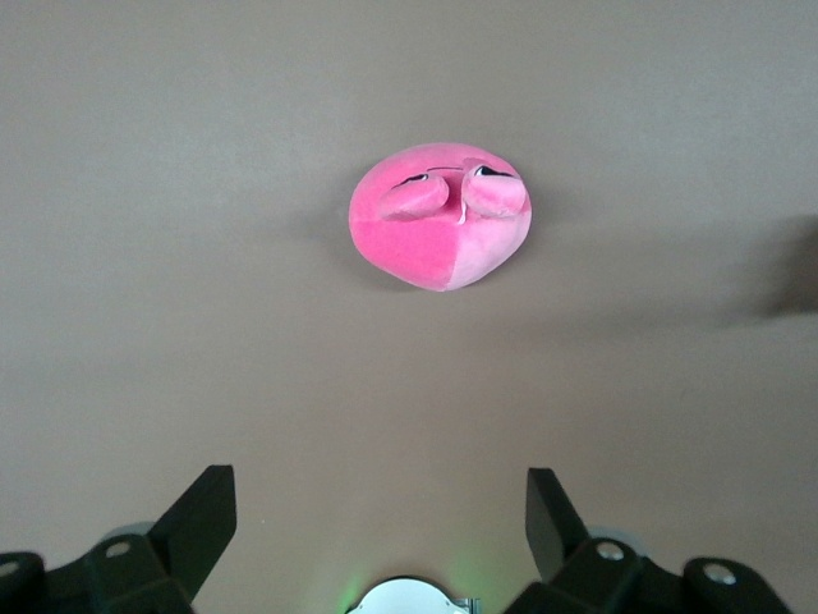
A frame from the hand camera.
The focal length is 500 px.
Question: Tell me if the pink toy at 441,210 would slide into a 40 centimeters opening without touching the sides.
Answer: Yes

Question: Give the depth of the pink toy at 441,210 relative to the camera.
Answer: Approximately 453 millimeters

